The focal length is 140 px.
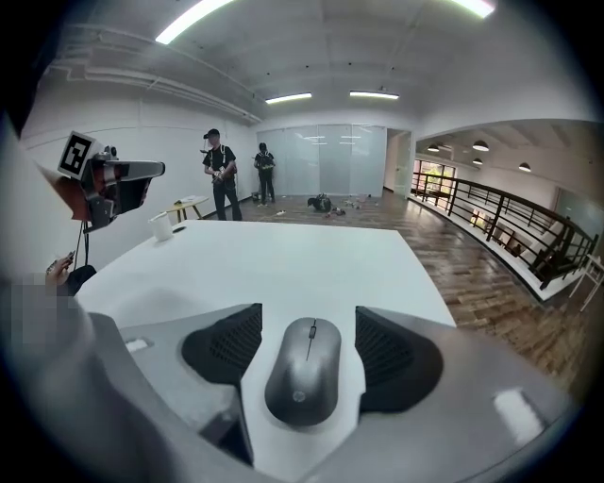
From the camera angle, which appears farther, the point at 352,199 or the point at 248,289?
the point at 352,199

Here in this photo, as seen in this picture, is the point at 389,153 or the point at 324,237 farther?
the point at 389,153

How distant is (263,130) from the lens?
12.388ft

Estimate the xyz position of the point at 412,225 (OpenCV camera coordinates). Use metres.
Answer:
(1.803, -0.294, 2.117)

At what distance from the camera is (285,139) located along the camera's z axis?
3.839m

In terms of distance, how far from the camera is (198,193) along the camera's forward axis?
253.7 centimetres

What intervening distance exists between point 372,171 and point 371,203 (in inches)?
48.11

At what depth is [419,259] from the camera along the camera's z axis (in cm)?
133.1

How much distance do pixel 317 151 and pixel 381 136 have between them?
1.952 m

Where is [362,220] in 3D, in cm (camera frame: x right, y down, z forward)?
(98.1, -40.3, 241.2)

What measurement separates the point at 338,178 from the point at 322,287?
4.542 metres

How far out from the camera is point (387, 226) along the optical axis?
210.5cm

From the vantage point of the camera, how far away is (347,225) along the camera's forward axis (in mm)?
2197

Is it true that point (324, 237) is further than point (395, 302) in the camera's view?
Yes

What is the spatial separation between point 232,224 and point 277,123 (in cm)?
487.9

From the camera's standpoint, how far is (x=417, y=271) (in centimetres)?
21.4

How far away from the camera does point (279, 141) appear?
3.886 meters
